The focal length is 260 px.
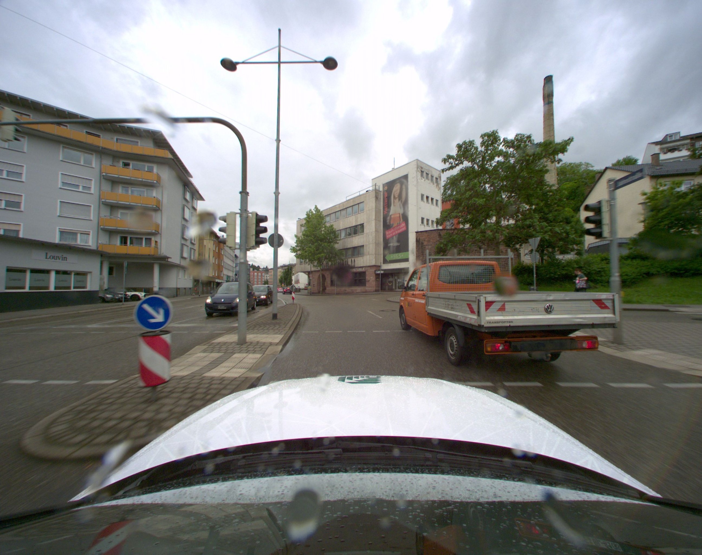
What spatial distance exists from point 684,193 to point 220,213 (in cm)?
2543

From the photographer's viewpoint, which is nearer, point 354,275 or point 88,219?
point 88,219

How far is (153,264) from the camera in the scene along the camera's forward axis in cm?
3015

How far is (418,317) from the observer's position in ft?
21.1

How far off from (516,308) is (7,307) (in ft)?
80.4

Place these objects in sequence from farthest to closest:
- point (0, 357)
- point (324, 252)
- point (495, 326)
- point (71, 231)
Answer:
1. point (324, 252)
2. point (71, 231)
3. point (0, 357)
4. point (495, 326)

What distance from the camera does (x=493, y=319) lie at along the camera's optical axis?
3.26 metres

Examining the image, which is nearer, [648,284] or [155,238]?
[648,284]

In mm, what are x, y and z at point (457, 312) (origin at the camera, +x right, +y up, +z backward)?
(1623, -584, -4208)

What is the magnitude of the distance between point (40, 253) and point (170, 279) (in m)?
18.2

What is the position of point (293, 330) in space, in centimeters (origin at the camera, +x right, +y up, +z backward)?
(-197, -168, -825)

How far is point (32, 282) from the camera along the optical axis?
1628 centimetres

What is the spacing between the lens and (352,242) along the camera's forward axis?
4153 centimetres

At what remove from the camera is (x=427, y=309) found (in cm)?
580

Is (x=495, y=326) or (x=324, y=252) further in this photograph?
(x=324, y=252)

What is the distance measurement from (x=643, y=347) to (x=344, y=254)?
36454mm

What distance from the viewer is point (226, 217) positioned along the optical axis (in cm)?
619

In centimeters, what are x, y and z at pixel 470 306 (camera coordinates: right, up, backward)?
(166, -43, -379)

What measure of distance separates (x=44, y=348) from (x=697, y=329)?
1644cm

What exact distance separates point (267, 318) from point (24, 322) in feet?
44.5

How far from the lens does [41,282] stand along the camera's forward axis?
663 inches

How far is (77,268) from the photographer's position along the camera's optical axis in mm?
19049

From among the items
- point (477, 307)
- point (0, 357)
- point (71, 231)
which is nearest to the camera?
point (477, 307)
